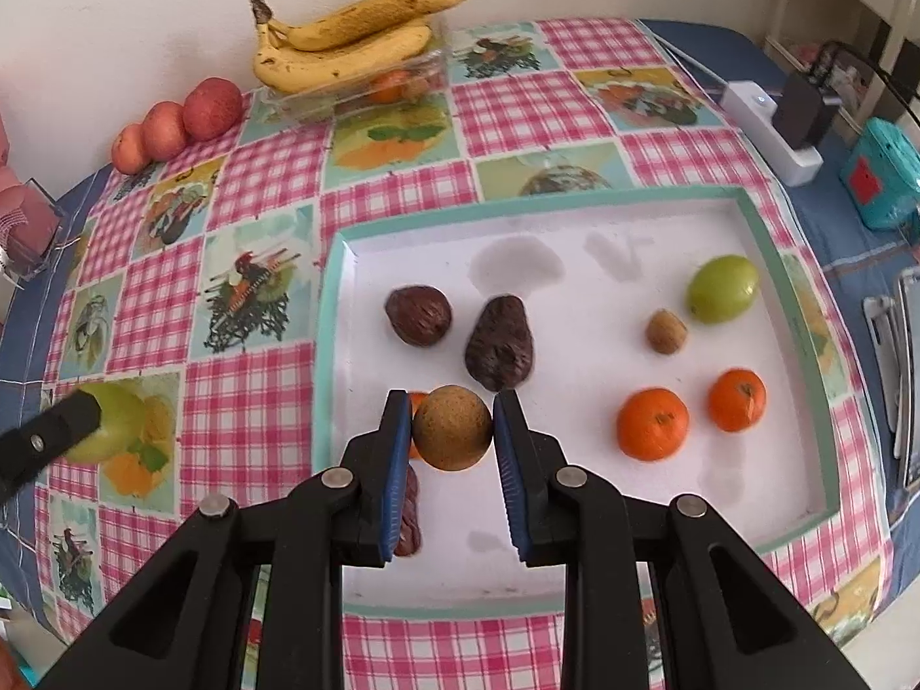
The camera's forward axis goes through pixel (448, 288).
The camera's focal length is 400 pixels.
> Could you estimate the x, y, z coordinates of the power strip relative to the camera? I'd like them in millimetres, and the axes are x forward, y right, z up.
(266, 280, 186)
